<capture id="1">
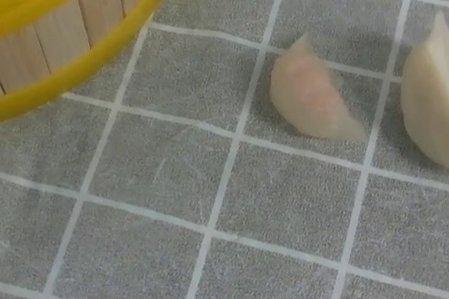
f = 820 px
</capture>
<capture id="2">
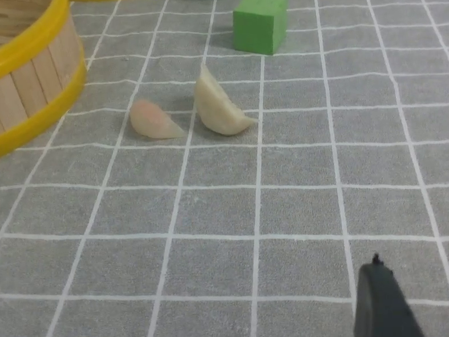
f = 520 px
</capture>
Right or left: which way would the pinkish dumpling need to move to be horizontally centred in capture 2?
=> right
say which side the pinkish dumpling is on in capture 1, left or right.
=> right
